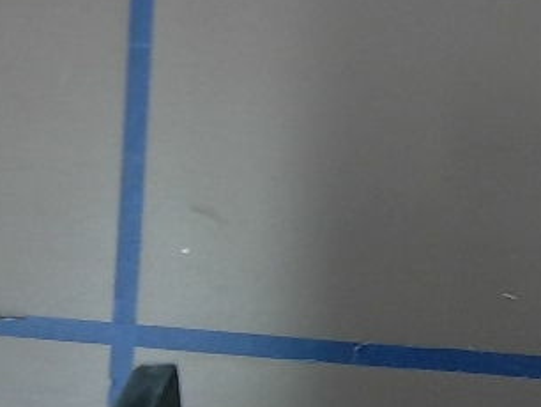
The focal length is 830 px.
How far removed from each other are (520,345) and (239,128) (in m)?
0.14

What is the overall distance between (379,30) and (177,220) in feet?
0.37

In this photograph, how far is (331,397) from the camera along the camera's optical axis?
0.35m

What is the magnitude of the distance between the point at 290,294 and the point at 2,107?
0.14m

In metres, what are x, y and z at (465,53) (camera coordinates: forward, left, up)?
(0.318, -0.077, 0.059)

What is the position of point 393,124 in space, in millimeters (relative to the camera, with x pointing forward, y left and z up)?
(326, -49, 31)

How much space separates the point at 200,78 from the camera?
0.34 meters

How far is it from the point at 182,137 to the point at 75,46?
0.184ft

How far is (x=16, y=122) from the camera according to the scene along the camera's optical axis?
1.146ft

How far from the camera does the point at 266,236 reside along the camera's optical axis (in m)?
0.34

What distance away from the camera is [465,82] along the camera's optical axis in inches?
12.58

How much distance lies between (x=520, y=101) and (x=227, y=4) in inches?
4.82

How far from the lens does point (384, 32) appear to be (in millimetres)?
321

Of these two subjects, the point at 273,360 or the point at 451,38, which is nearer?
the point at 451,38

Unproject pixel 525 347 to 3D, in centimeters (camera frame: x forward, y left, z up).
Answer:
(33.2, -10.4, -5.9)

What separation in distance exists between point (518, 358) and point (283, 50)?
0.16m

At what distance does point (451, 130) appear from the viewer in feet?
1.06

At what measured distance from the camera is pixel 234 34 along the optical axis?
331 mm

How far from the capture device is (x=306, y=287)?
342 millimetres

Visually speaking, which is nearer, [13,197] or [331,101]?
[331,101]
